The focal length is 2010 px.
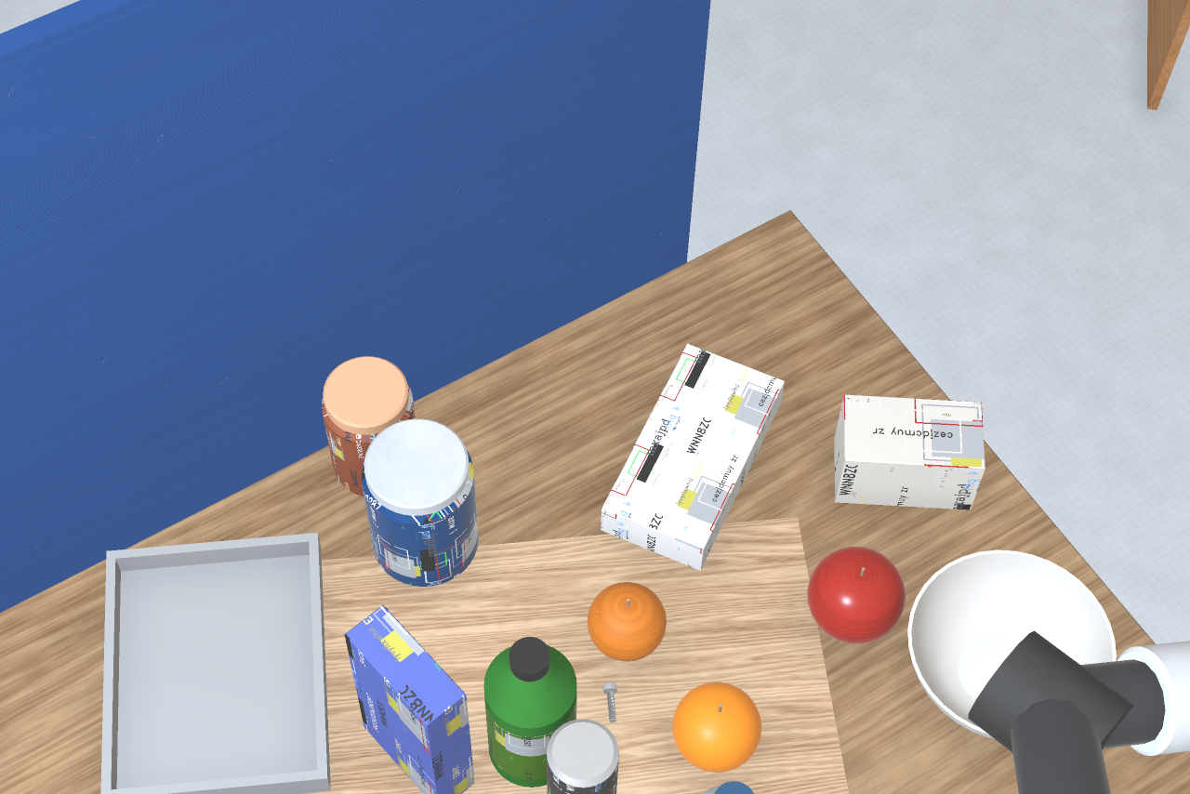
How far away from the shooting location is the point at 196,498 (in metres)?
2.030

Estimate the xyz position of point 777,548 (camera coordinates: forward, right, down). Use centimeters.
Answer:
(171.1, 15.5, 12.8)

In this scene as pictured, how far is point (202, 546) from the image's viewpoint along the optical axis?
5.491ft

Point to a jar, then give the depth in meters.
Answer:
(362,412), 1.637 meters

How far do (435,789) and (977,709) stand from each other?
0.448 metres

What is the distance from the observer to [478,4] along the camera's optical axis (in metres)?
1.687

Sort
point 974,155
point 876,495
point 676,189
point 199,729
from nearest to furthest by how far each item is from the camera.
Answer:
point 199,729, point 876,495, point 676,189, point 974,155

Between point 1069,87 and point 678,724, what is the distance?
63.63 inches

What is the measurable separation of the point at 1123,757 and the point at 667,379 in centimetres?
50.5

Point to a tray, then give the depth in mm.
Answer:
[216,668], 1641 mm

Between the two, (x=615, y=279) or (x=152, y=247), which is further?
(x=615, y=279)

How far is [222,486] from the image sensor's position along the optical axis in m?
2.040

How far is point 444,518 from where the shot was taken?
5.222ft

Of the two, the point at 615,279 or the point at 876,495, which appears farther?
the point at 615,279

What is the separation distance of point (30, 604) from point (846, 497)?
27.24 inches

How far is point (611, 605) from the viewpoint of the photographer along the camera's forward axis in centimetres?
161.6

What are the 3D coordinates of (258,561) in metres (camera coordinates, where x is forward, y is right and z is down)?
(1.693, -0.283, 0.138)

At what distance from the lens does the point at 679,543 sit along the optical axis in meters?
1.674

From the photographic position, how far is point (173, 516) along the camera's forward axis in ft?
6.662
